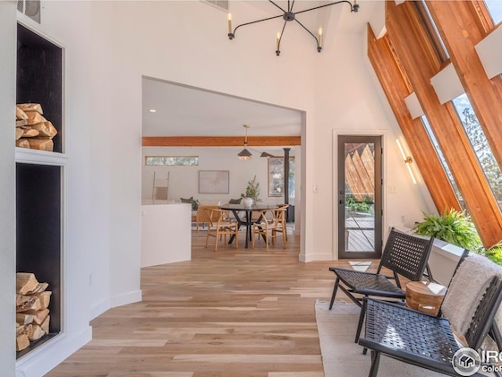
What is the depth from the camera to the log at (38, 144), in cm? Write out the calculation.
Edges: (27, 140), (53, 143)
Physical span across the line of sight ≈ 17.4 cm
Apparent span = √((53 - 27)² + (143 - 140)²) = 26 px
Focal length ≈ 290 px
Depth = focal length · physical span / apparent span = 290 · 17.4 / 26 = 194.1 cm
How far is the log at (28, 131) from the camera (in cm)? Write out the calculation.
Edges: (22, 131), (39, 132)
Physical span across the line of sight ≈ 11.1 cm
Apparent span = √((39 - 22)² + (132 - 131)²) = 17 px
Depth = focal length · physical span / apparent span = 290 · 11.1 / 17 = 189.4 cm
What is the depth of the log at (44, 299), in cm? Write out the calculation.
Edges: (44, 291), (44, 309)
Physical span across the line of sight ≈ 12.3 cm
Apparent span = 309 - 291 = 18 px
Depth = focal length · physical span / apparent span = 290 · 12.3 / 18 = 198.2 cm
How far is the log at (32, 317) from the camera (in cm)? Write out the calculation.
Edges: (16, 319), (48, 315)
Physical span across the line of sight ≈ 22.0 cm
Apparent span = √((48 - 16)² + (319 - 315)²) = 32 px
Depth = focal length · physical span / apparent span = 290 · 22.0 / 32 = 199.4 cm
